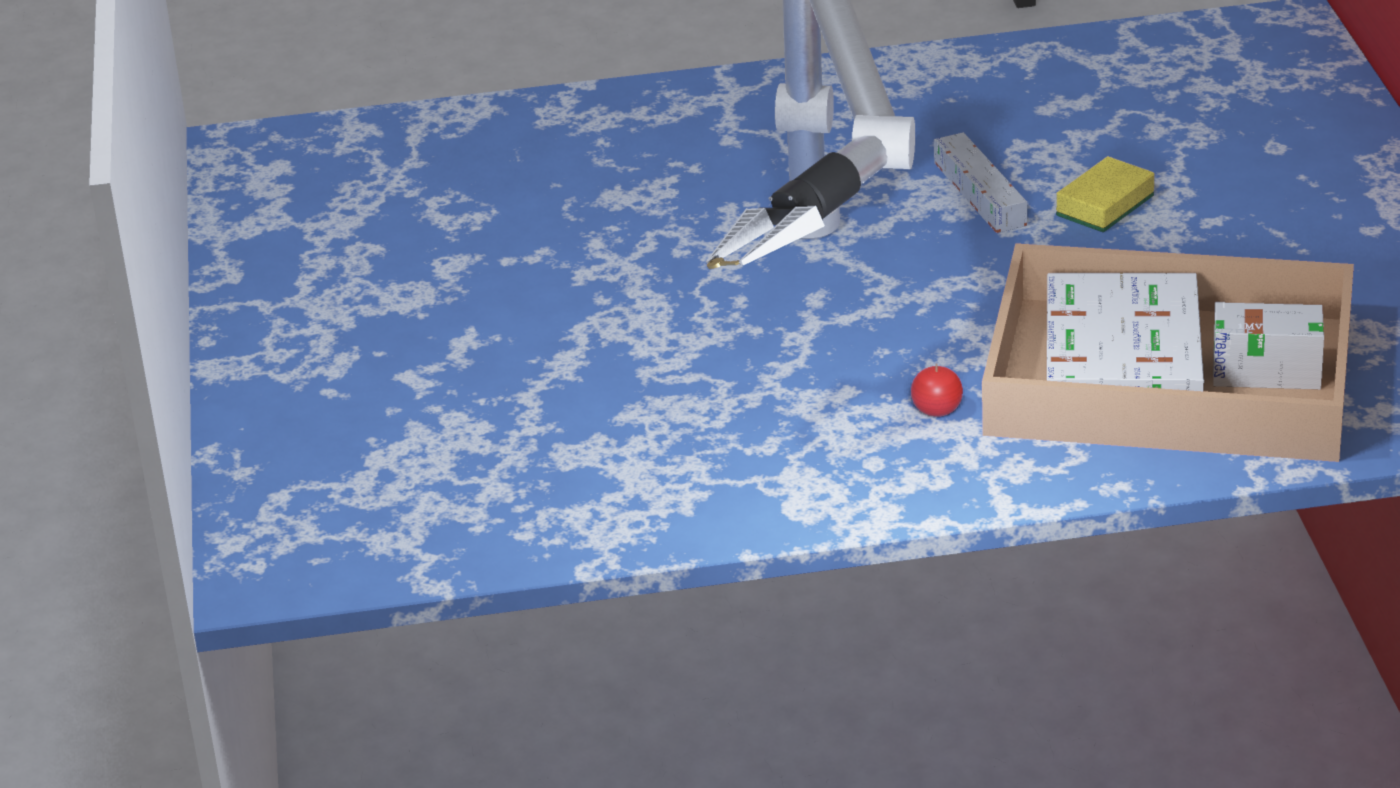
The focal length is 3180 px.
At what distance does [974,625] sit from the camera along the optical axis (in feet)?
15.66

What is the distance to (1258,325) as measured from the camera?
3647mm

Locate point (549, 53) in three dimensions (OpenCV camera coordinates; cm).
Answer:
(-30.2, -68.2, 637.0)

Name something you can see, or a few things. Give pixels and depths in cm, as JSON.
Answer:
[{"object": "box", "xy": [1124, 330], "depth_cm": 367.7}]

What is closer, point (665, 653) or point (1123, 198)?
point (1123, 198)

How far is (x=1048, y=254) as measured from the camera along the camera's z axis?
150.21 inches

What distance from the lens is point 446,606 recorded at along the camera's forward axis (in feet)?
11.27

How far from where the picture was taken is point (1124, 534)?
4940mm

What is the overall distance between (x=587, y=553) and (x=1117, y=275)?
754 mm

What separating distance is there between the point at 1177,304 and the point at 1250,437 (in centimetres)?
23.0

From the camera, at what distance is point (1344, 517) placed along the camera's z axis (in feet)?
15.45

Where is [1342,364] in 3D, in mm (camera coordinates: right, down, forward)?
(723, -33, 3575)

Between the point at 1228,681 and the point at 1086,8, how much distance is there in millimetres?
2137

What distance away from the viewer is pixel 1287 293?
3.78m

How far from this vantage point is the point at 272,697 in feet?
15.36

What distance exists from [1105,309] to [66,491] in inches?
83.80

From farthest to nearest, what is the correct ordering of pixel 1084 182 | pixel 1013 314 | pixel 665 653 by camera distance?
pixel 665 653 > pixel 1084 182 > pixel 1013 314

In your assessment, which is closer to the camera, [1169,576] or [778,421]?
[778,421]
